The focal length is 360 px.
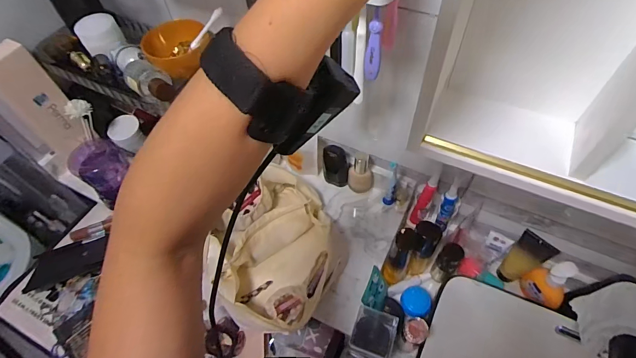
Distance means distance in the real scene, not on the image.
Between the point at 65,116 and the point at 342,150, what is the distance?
531mm

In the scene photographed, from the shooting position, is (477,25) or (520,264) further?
(520,264)

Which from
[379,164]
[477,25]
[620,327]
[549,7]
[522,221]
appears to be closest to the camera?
[549,7]

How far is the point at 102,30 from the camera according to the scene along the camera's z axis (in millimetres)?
617

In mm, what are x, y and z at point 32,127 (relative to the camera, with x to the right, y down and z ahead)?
(-557, -101, 695)

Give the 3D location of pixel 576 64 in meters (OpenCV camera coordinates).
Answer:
(0.289, -0.127, 0.398)

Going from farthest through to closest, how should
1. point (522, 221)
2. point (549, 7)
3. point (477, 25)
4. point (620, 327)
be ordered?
point (522, 221)
point (620, 327)
point (477, 25)
point (549, 7)

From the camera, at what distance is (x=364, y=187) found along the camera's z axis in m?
0.72

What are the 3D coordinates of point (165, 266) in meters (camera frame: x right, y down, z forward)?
(-0.089, 0.051, 0.209)

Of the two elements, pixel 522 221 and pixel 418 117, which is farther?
pixel 522 221

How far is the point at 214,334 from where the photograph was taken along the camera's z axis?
608 millimetres

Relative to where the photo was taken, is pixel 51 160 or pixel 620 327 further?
pixel 51 160

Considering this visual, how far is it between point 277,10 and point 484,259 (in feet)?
2.21

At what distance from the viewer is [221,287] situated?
1.983 feet

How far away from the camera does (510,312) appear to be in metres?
0.70

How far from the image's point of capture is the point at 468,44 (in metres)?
0.43

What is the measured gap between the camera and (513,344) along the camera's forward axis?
2.273ft

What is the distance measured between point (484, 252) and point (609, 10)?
47.5 cm

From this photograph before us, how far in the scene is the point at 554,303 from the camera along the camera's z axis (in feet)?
2.15

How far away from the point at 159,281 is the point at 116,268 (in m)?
0.03

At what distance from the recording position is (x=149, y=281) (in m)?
0.20

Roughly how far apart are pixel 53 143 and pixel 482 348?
96.7cm

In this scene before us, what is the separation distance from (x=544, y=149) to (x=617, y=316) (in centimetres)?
27.1
